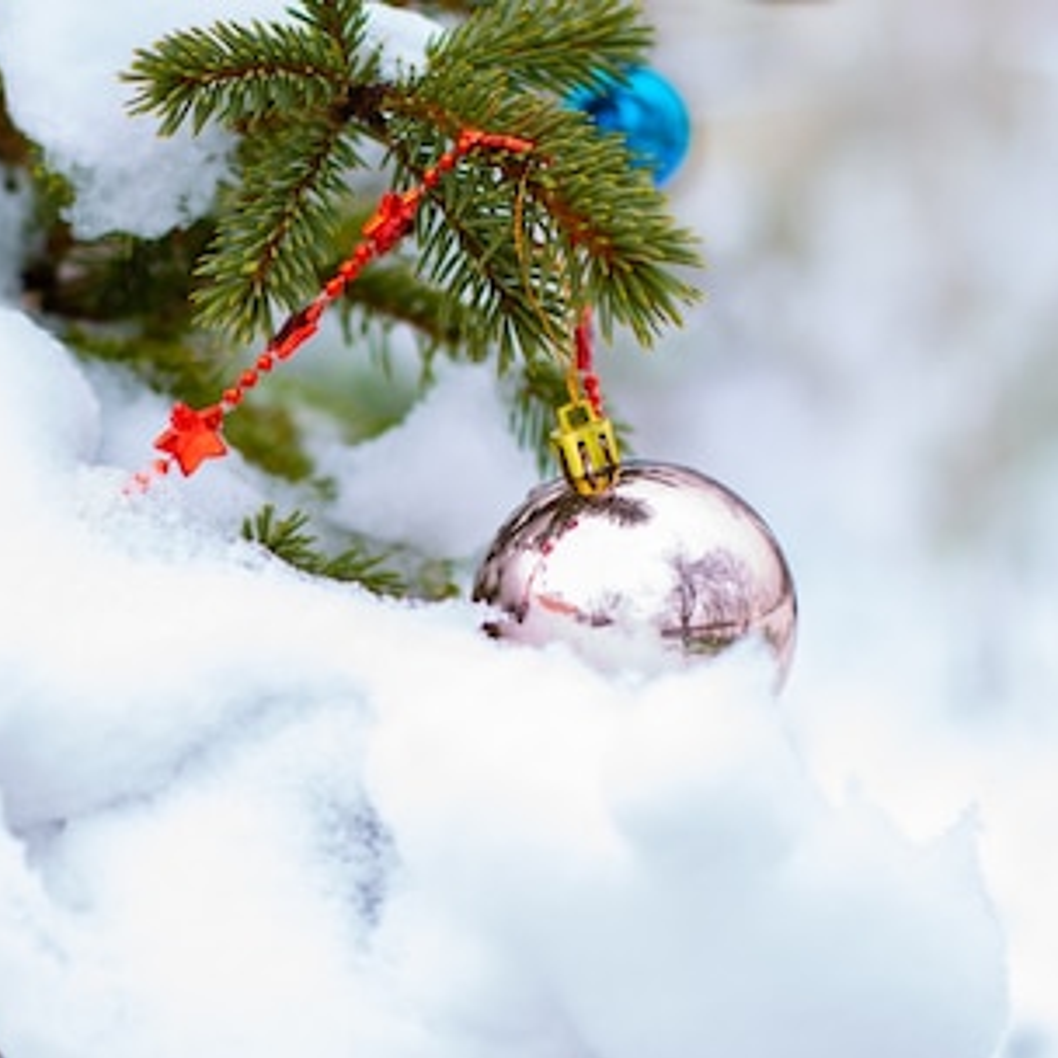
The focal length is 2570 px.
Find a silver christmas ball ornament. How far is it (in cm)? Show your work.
Position in the image: (638, 572)
Opposite edges: (485, 562), (791, 582)
Apparent size = √((791 - 485)² + (582 - 562)²) = 307 px
Actual size ≈ 6.2 cm
Depth = focal length · actual size / apparent size = 2570 · 6.2 / 307 = 51.9 cm
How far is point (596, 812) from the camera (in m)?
0.447
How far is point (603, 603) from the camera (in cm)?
51.3
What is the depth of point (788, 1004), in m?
0.439
